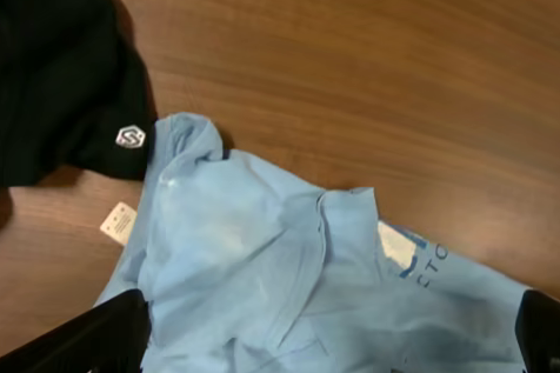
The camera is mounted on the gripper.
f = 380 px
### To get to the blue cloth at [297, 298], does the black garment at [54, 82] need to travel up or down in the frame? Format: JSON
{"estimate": "down"}

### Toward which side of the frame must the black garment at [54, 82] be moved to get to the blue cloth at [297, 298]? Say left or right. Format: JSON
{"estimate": "right"}

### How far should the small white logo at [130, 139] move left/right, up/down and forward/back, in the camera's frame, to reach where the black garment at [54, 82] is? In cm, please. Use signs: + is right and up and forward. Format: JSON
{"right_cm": -3.8, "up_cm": 3.6, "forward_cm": -2.6}

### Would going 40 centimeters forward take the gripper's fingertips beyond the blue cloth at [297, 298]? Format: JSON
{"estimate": true}

